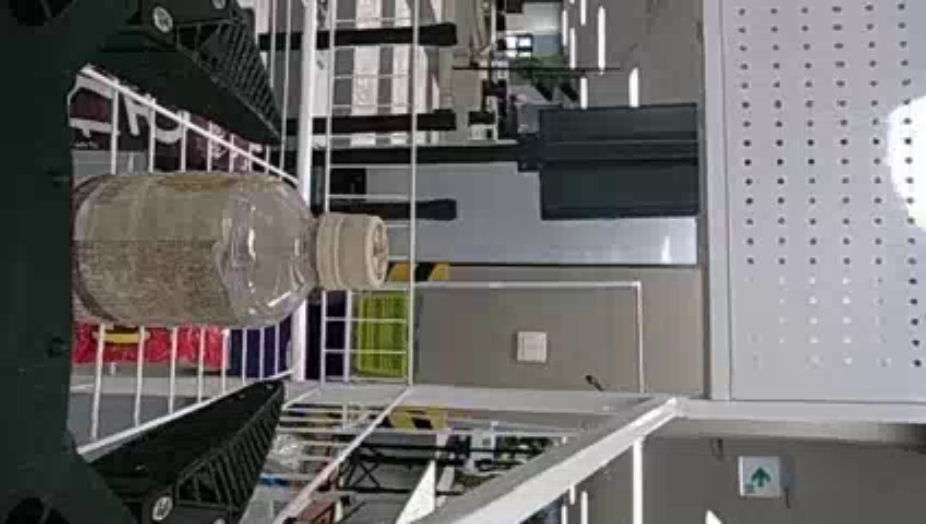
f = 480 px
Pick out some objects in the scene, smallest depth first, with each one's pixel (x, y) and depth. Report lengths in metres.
- white perforated metal panel: [822, 125], 0.379 m
- green exit sign: [758, 477], 2.631 m

